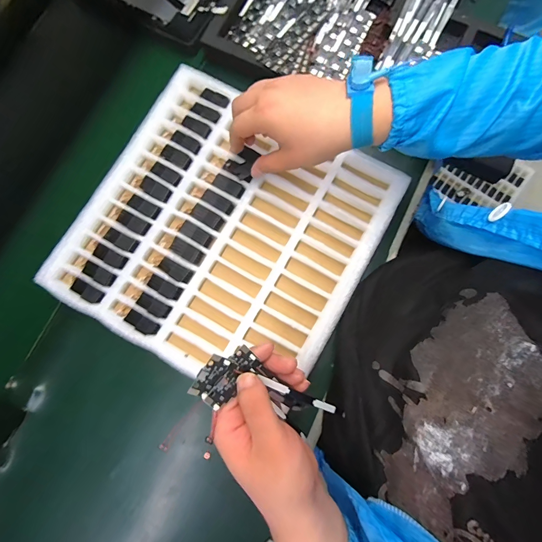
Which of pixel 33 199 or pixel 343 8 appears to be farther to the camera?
pixel 33 199

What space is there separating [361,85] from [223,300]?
0.886 ft

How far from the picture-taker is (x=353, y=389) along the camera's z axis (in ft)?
1.123

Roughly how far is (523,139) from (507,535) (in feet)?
1.036

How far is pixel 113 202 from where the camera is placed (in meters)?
0.399

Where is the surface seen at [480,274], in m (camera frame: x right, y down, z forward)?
(0.180, 0.003, 0.268)

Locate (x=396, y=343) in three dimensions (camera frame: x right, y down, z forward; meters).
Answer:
(0.127, 0.073, 0.314)

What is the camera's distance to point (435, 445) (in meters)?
0.226

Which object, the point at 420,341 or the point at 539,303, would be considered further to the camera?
the point at 420,341

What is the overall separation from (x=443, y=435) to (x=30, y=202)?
2.592 ft

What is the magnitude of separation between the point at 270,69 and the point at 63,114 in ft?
1.603

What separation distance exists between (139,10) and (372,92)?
45.0 centimetres

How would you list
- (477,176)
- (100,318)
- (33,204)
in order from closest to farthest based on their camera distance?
(100,318), (477,176), (33,204)

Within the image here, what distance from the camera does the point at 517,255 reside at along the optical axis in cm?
24.8

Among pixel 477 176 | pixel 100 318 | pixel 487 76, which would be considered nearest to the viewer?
pixel 487 76

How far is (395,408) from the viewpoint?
0.932ft

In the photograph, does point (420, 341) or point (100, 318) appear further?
point (100, 318)

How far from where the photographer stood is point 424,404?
0.832 feet

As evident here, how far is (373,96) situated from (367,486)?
343mm

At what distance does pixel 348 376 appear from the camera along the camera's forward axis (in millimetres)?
361

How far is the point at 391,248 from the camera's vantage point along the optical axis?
0.447 metres

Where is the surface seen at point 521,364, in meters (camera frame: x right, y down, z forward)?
(0.164, 0.061, 0.204)

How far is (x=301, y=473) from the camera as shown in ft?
0.769
